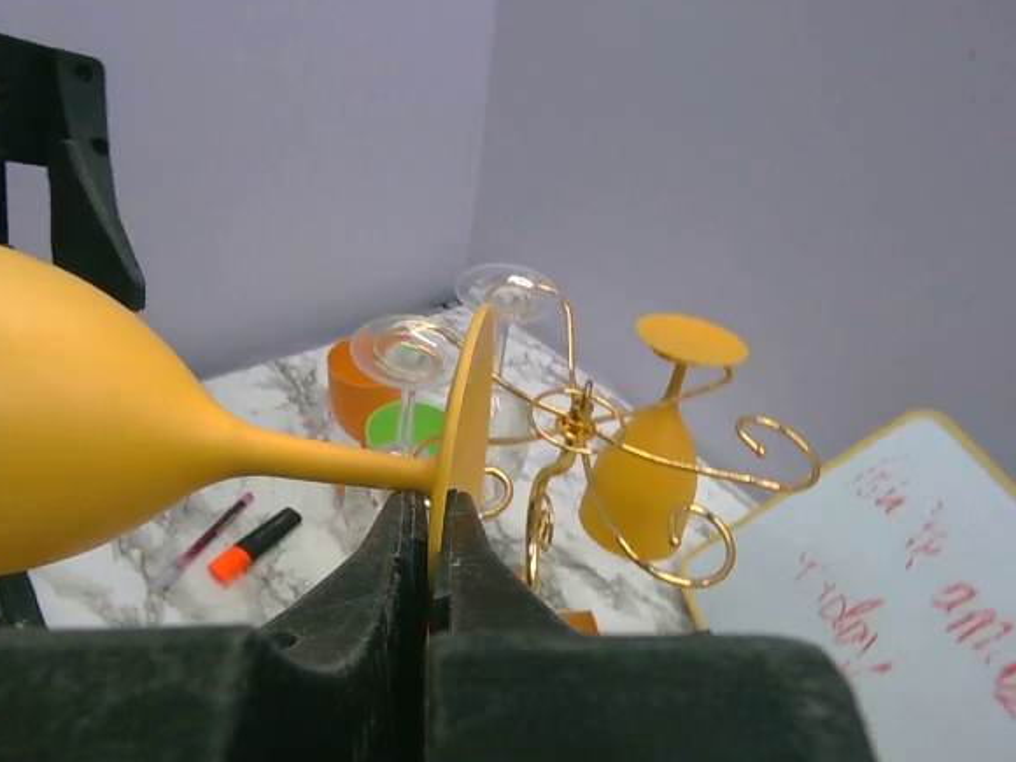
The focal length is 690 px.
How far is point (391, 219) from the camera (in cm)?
98.1
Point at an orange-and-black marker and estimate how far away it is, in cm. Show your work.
Location: (260, 542)
Edge pixels: (214, 577), (298, 514)
Apparent size = sqrt((298 - 214)^2 + (577 - 514)^2) = 105 px
True size ≈ 10.3 cm
Distance from the camera = focal length * true size / apparent size = 690 * 10.3 / 105 = 67.7 cm
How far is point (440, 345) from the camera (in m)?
0.391
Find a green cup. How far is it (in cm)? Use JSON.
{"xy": [381, 430], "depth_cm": 61.2}
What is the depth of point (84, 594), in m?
0.629
